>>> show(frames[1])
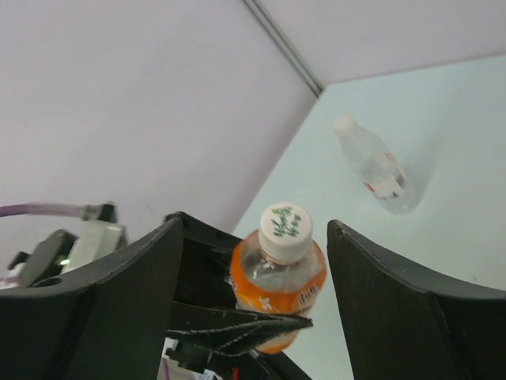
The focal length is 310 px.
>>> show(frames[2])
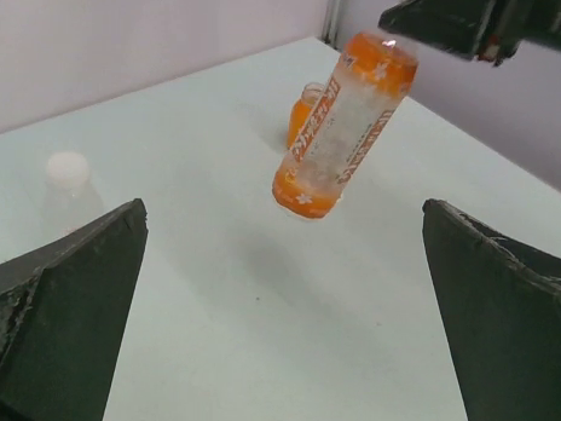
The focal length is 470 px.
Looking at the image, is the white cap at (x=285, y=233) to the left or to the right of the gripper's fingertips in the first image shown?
Right.
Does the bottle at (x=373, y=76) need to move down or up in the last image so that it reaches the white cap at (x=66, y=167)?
Down.
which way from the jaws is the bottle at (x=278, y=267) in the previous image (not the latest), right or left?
Right.
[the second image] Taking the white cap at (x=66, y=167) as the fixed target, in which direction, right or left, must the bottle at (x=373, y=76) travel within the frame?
Left.
